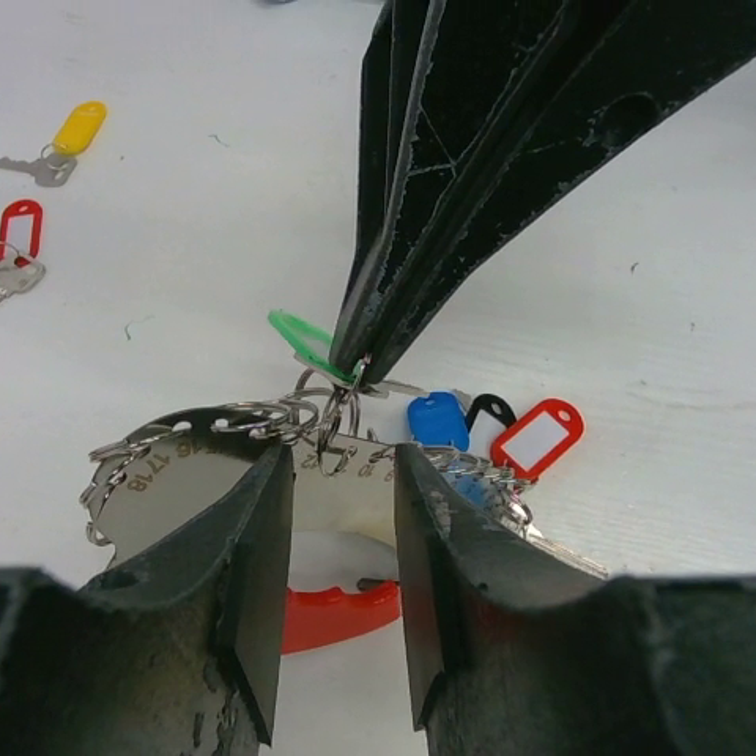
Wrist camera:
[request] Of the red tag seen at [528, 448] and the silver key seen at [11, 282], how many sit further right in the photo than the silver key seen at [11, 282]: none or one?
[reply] one
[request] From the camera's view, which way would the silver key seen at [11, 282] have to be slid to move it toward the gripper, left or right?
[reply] right
